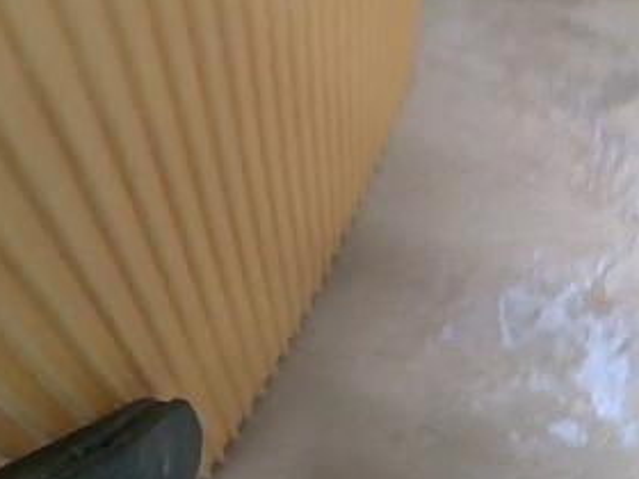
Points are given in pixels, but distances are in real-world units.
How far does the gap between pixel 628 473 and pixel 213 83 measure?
0.124 metres

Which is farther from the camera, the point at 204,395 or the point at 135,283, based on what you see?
the point at 204,395

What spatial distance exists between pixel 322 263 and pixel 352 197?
19mm

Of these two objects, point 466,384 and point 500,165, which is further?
point 500,165

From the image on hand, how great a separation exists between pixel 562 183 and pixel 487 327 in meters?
0.043

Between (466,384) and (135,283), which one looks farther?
(466,384)

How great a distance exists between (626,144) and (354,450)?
101 millimetres

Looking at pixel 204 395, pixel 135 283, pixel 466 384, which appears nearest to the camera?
pixel 135 283

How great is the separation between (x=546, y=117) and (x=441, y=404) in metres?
0.081

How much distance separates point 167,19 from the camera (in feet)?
0.366

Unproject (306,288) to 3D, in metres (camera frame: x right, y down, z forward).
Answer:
(-0.002, 0.010, 0.213)

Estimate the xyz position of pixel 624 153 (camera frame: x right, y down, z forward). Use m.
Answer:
(0.076, -0.022, 0.237)

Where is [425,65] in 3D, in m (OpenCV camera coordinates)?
(0.028, -0.045, 0.257)

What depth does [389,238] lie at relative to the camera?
0.232 m

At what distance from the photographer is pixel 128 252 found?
12.3 cm

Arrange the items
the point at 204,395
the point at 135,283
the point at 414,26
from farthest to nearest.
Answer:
1. the point at 414,26
2. the point at 204,395
3. the point at 135,283

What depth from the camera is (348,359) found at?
219 millimetres

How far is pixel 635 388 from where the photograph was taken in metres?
0.206

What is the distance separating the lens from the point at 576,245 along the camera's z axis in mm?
226

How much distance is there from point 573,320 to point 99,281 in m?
0.128

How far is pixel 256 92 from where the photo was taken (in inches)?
5.60

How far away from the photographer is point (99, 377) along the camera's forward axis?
0.424 feet

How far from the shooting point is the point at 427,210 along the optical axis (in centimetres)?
23.5
